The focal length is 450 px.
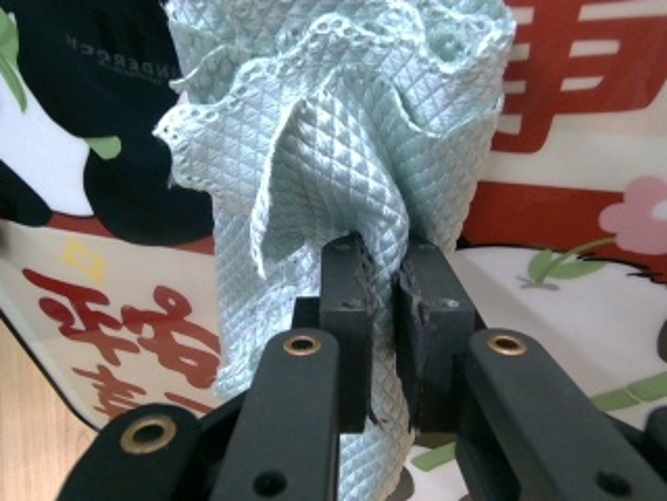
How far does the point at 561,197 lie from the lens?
0.285 feet

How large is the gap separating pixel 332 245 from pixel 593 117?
0.172ft

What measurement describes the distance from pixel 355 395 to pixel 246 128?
0.05 m

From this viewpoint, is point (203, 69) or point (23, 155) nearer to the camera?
point (203, 69)

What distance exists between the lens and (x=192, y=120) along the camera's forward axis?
3.38 inches

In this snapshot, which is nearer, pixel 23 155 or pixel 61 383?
pixel 23 155

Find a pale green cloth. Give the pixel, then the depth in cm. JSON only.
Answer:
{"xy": [338, 134], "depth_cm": 8.3}

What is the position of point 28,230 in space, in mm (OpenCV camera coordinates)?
(-107, -7, 160)

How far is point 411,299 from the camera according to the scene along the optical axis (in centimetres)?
7.8

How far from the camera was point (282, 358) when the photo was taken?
6.6 centimetres

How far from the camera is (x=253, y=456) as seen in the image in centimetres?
5.1

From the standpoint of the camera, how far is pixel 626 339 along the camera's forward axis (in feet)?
0.33

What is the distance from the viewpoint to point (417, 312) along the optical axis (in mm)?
76

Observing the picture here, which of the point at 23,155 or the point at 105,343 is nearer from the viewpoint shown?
the point at 23,155

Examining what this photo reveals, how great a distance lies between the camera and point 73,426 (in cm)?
27.1

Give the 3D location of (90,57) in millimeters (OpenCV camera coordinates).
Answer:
(-57, -45, 106)

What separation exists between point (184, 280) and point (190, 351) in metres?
0.04

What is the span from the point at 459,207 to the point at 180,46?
0.06 metres
